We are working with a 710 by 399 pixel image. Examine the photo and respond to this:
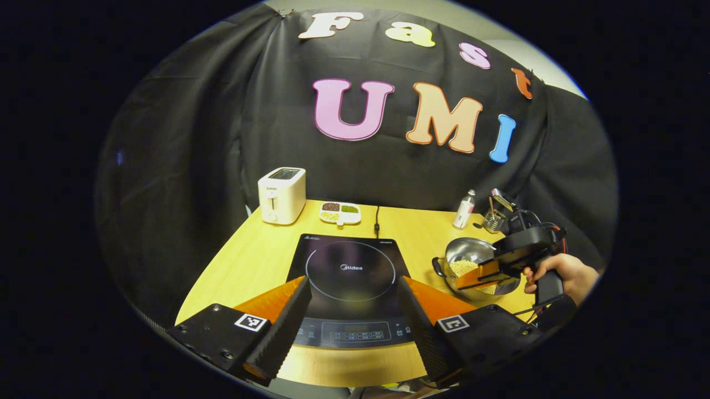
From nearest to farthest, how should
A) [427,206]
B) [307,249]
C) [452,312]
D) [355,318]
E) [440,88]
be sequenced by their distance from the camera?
1. [452,312]
2. [355,318]
3. [307,249]
4. [440,88]
5. [427,206]

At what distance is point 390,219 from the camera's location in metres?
0.67

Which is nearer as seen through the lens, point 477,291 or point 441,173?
point 477,291

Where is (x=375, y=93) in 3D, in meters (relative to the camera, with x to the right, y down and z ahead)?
(0.075, -0.466, 0.541)

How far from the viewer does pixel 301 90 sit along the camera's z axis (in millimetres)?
537

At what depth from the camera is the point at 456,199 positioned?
2.461 ft

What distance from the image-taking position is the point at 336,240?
0.44 meters

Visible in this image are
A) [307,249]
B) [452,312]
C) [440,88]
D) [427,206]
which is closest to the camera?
[452,312]

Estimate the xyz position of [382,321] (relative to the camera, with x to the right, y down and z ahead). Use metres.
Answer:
(0.046, 0.223, 0.232)

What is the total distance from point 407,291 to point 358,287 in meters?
0.22

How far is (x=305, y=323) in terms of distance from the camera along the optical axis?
212 millimetres

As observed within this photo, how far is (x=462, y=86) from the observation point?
500 millimetres

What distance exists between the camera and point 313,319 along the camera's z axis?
22.3cm

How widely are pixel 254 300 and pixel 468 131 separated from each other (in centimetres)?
86.6

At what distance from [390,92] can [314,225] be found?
2.035 ft

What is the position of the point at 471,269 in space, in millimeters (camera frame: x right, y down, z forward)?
(333, 214, 398)

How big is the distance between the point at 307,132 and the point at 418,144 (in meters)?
0.43

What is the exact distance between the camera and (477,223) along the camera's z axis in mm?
737

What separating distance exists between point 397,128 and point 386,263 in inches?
21.20

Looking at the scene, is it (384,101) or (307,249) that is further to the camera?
(384,101)

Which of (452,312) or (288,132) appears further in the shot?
(288,132)

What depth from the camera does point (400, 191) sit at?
72.5 centimetres

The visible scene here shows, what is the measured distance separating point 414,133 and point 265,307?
2.322 ft
